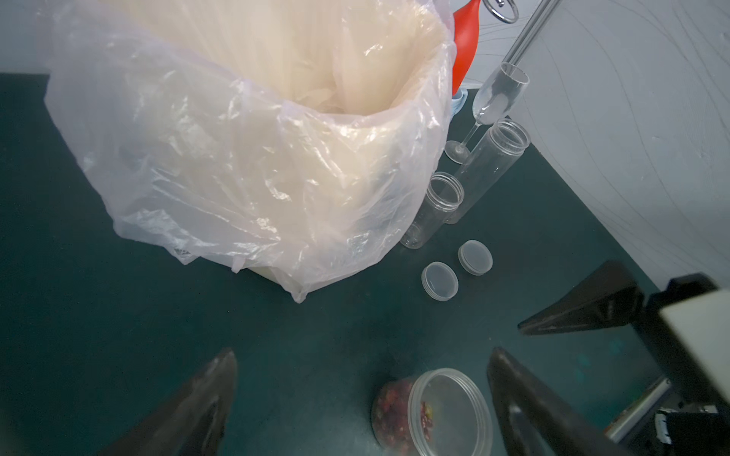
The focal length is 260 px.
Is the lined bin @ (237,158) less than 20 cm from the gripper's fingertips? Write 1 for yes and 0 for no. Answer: 1
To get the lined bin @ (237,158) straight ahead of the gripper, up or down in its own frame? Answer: up
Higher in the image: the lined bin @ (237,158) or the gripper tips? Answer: the lined bin @ (237,158)
